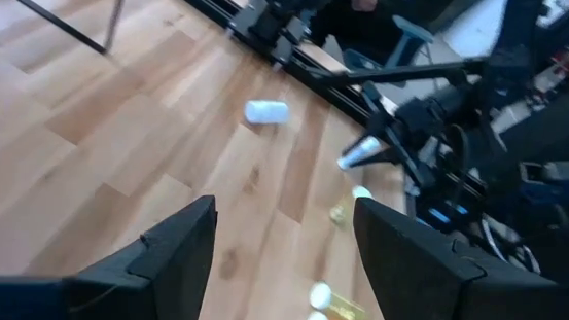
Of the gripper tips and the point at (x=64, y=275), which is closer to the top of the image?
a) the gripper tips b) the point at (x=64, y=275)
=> a) the gripper tips
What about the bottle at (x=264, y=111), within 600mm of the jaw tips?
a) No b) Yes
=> b) Yes
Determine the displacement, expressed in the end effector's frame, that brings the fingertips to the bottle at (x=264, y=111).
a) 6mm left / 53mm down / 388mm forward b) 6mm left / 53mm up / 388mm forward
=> a) 6mm left / 53mm down / 388mm forward
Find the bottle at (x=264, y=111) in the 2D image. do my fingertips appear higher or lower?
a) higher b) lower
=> b) lower
